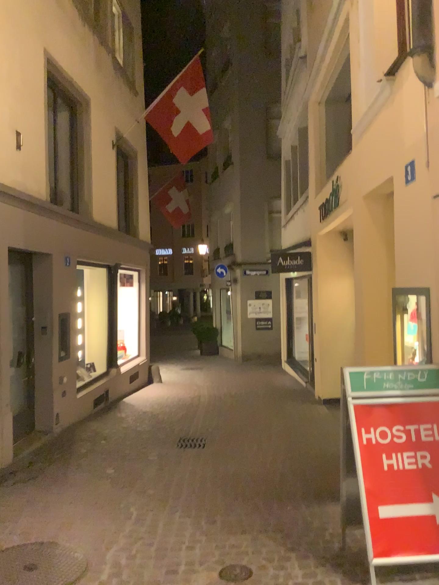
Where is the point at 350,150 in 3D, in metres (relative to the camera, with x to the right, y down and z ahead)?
(1.33, -1.37, 4.93)

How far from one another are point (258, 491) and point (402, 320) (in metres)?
1.90

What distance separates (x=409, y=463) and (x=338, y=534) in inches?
29.7

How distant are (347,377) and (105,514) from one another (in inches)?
85.2

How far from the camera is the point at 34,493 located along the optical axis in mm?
4188

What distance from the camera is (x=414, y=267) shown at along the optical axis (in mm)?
3770

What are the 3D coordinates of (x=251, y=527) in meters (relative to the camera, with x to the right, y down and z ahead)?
(0.23, 1.70, 3.43)

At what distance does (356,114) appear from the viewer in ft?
15.0

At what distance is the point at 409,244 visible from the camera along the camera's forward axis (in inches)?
147

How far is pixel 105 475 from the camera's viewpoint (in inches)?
185

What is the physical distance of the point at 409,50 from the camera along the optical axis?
3.19 m

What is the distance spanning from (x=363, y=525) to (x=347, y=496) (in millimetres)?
755

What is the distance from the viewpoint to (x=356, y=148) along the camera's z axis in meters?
4.82

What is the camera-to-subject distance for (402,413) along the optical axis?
2.94m

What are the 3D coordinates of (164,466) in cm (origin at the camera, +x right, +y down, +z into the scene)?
(-55, 184, 497)

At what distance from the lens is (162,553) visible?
3064mm
